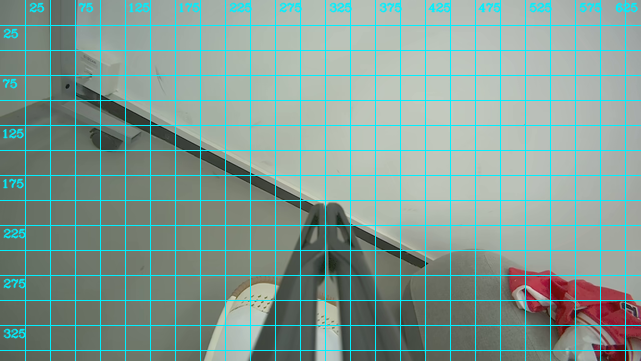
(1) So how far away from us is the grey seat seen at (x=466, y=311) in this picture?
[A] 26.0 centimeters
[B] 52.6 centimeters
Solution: [B]
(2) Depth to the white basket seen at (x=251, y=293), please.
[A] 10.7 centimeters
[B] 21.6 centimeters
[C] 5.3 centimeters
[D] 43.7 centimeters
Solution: [D]
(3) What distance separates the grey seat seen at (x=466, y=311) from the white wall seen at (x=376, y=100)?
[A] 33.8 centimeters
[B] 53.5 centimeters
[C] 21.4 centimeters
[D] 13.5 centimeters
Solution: [B]
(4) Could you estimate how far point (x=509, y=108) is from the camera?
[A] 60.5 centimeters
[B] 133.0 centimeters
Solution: [A]
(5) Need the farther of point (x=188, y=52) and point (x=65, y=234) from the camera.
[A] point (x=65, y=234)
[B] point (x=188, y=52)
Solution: [B]
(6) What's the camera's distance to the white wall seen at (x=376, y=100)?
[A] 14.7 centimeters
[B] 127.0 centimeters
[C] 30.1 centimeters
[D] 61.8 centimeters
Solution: [D]
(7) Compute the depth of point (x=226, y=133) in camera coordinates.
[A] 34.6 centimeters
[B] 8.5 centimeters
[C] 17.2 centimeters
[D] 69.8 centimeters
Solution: [D]
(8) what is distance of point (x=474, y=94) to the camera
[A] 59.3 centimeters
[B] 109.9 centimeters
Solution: [A]
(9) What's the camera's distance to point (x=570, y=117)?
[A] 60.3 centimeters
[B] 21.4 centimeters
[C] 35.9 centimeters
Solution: [A]
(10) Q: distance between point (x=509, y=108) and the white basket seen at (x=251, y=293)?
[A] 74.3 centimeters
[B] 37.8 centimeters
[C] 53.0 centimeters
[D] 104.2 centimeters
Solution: [A]
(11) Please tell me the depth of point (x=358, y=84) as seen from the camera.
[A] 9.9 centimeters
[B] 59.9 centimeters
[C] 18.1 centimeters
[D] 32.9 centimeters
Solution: [B]
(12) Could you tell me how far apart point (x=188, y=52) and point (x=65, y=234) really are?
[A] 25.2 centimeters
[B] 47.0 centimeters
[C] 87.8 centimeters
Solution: [B]
